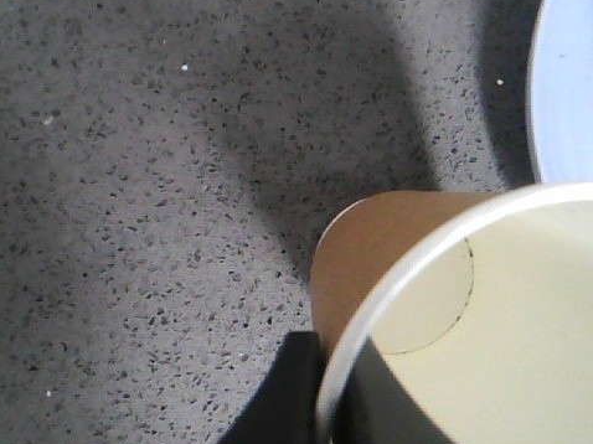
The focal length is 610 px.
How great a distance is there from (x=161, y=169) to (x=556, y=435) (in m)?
0.150

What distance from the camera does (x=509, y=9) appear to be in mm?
233

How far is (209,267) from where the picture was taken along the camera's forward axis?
22.1cm

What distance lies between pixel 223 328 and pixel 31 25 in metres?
0.124

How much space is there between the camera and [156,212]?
0.219m

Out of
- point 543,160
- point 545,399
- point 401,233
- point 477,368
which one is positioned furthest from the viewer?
point 543,160

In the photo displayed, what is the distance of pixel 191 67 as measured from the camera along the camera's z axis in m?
0.221

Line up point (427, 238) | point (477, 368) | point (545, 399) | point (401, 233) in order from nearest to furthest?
point (427, 238) < point (401, 233) < point (545, 399) < point (477, 368)

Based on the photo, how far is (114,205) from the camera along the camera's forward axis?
218mm

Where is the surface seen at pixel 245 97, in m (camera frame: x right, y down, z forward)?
(-0.019, -0.045, 0.223)

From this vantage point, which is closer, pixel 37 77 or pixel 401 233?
pixel 401 233

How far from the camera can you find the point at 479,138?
232mm

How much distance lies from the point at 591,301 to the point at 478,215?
0.252 feet

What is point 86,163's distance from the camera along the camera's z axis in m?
0.217

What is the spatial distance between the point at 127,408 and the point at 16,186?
0.085m

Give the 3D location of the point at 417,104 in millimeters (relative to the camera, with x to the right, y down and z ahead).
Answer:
(46, -44, 229)

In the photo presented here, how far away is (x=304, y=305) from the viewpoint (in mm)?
225

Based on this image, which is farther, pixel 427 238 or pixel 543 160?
pixel 543 160

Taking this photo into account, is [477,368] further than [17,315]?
No

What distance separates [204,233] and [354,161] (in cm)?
6.1

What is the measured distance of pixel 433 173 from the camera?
23.0cm

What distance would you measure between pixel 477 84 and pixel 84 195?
15.0 cm

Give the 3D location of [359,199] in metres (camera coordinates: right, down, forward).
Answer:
(0.023, -0.009, 0.226)
